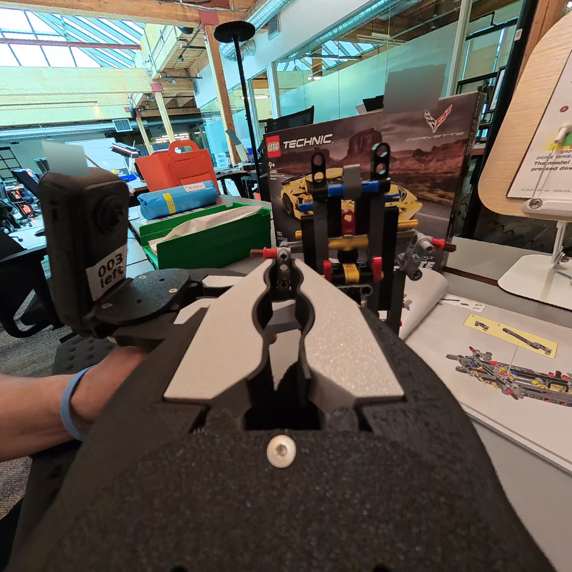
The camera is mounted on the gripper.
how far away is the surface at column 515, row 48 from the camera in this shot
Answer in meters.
0.973

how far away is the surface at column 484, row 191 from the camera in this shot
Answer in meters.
0.349

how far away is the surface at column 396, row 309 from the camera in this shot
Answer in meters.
0.163

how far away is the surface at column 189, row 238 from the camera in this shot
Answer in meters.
0.504

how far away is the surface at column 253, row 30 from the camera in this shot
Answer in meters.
2.327

